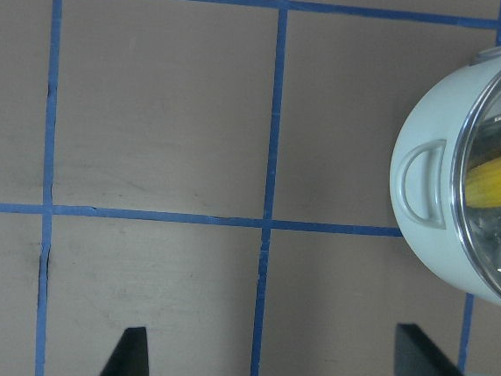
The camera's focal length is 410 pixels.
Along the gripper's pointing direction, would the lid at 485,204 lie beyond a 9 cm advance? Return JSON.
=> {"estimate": true}
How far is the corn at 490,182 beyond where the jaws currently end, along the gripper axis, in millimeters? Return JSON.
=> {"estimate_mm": 218}
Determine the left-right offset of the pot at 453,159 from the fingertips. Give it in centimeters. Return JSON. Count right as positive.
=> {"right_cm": 16}
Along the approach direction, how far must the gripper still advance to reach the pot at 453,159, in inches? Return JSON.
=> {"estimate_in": 6}
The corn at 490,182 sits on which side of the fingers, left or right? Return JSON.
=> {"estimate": "right"}
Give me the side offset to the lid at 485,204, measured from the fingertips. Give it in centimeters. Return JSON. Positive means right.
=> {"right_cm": 22}
